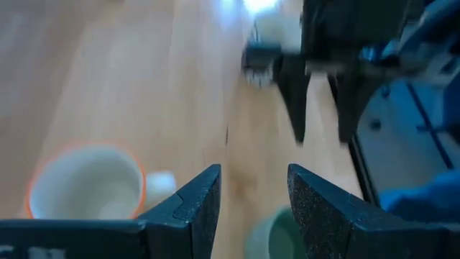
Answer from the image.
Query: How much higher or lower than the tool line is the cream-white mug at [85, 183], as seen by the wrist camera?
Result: down 0.077 m
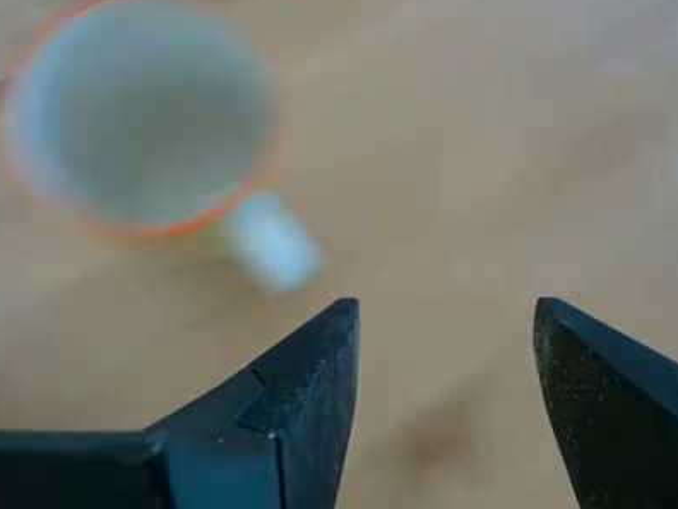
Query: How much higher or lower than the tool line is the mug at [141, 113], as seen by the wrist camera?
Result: up 0.024 m
